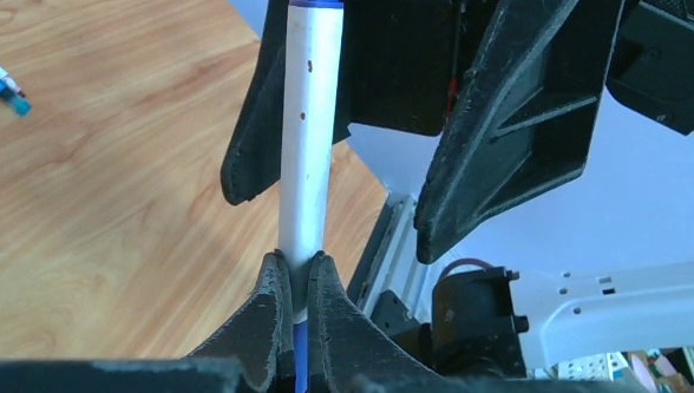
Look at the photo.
Query: Estimate the real-world distance between point (446,204) and point (296,135). Roughly is fine. Spell it out.
Result: Four centimetres
Query: Is point (296,135) or point (146,306) the nearer one?
Result: Point (296,135)
Query: Which one's further back, point (118,303) or the white pen @ (312,131)?
Result: Point (118,303)
Query: need distance point (118,303) to the white pen @ (312,131)
Roughly is fine. Spell it out.
Result: Twenty-five centimetres
